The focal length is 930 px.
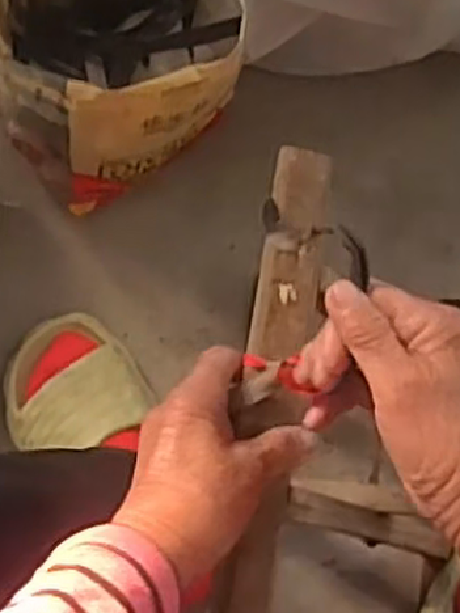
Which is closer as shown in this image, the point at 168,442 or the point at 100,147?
the point at 168,442

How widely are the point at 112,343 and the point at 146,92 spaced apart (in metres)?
0.228

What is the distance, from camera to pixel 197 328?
82.9 centimetres

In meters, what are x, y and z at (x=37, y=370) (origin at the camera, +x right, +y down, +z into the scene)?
(-0.155, 0.050, 0.766)

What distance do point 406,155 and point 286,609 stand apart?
404mm

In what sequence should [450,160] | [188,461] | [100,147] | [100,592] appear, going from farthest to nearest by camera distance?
[450,160], [100,147], [188,461], [100,592]

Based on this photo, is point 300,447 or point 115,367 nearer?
point 300,447

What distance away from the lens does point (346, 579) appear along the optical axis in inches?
30.08

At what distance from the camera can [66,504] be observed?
2.078 ft

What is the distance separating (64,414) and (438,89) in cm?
45.7

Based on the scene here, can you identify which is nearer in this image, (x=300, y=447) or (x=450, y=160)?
(x=300, y=447)

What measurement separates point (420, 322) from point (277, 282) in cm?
12.8

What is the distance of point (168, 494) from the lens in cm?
45.5

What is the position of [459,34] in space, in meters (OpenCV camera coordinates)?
(0.191, -0.225, 0.755)

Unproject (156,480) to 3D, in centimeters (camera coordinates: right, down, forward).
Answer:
(-3.6, 8.3, 46.7)

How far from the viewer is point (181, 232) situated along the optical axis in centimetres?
82.7

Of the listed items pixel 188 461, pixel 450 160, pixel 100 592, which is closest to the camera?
pixel 100 592

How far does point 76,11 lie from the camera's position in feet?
2.460

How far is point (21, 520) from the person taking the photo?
606mm

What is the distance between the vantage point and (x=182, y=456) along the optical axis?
471 mm

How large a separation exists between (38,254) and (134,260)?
0.084m

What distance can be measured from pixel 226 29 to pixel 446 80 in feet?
0.979

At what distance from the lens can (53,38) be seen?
0.745 meters
